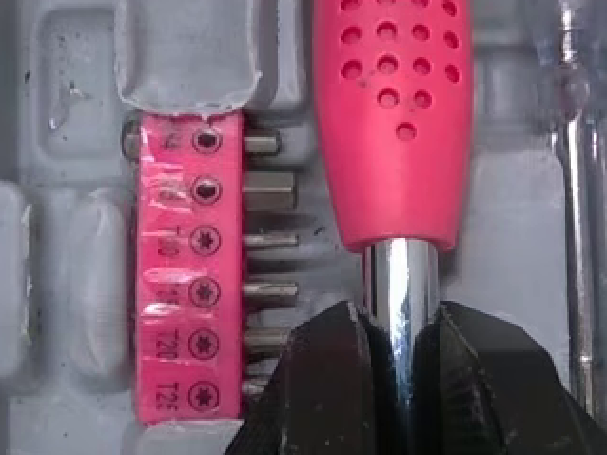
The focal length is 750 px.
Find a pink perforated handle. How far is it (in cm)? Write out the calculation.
Position in the image: (392, 27)
Edge pixels: (316, 26), (469, 26)
Span in the image = 469 - 316 = 153 px
Physical span: about 2.1 cm
Depth = focal length * physical span / span in the image = 750 * 2.1 / 153 = 10.3 cm
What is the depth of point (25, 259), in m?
0.116
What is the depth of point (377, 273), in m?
0.099
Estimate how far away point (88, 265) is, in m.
0.113
